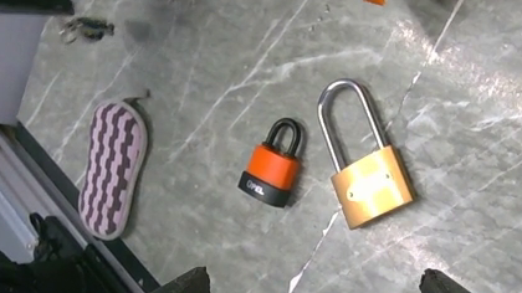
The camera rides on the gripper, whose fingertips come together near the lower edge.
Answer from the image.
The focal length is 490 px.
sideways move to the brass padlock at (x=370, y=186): right: 33 millimeters
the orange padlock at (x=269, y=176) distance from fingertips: 267 millimeters
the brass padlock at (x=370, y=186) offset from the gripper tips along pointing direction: 169 millimeters
